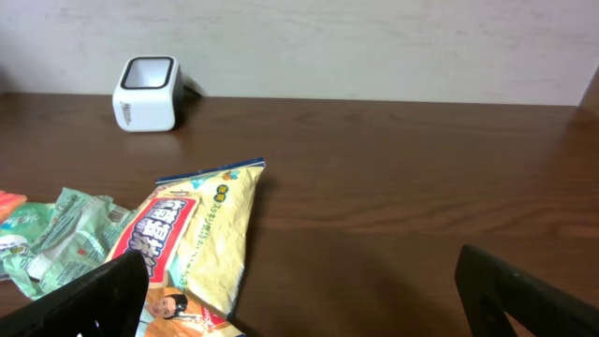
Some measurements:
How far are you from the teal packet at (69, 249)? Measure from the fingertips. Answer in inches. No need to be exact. About 9 inches from the teal packet at (69, 249).
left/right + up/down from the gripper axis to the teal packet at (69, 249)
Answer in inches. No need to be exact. You'd move 7 inches left and 3 inches down.
